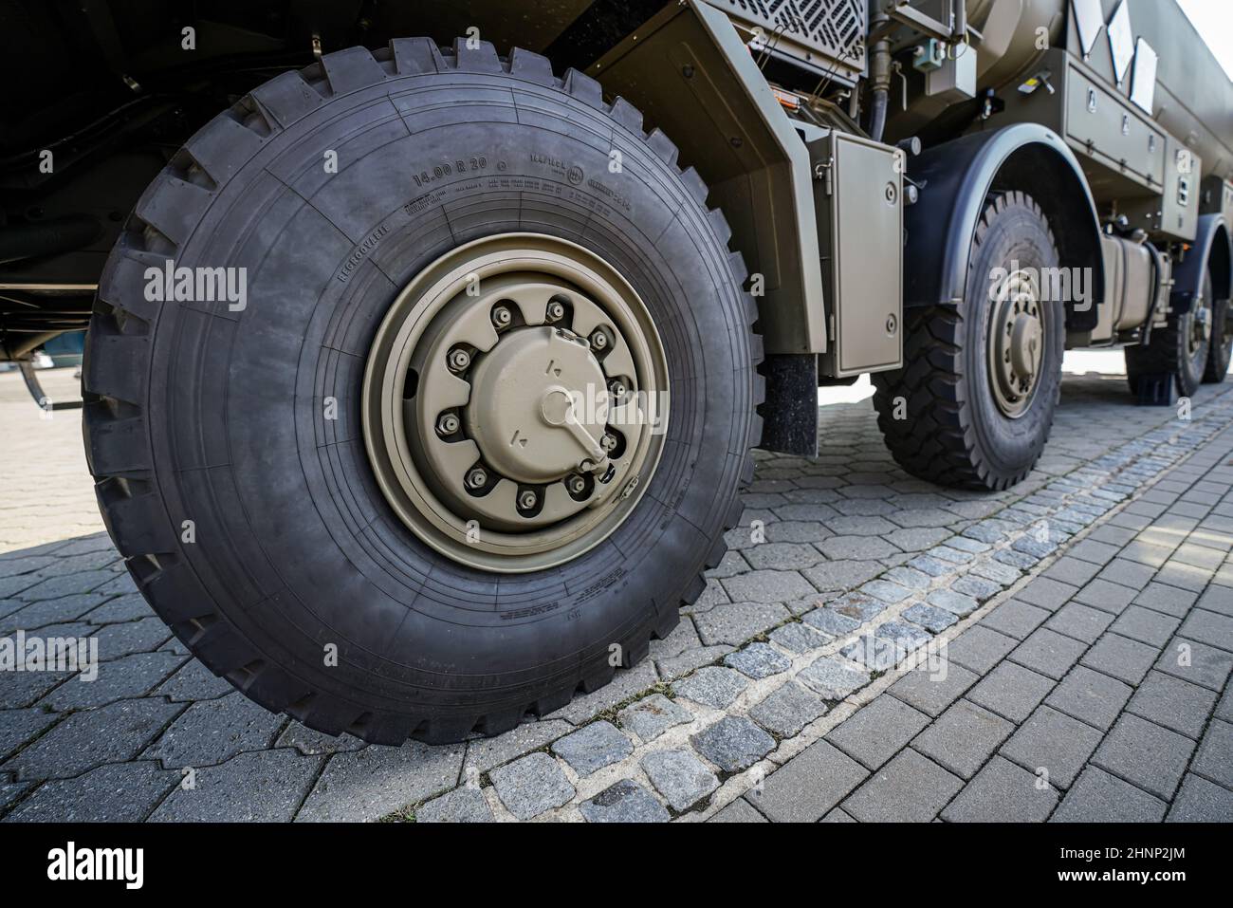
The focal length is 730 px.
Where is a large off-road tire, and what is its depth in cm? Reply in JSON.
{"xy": [301, 356], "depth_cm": 119.8}
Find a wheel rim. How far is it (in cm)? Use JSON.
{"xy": [514, 401], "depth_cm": 136.4}
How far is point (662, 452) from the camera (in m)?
1.615
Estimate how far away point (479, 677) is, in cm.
135.9
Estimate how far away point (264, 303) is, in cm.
116.2
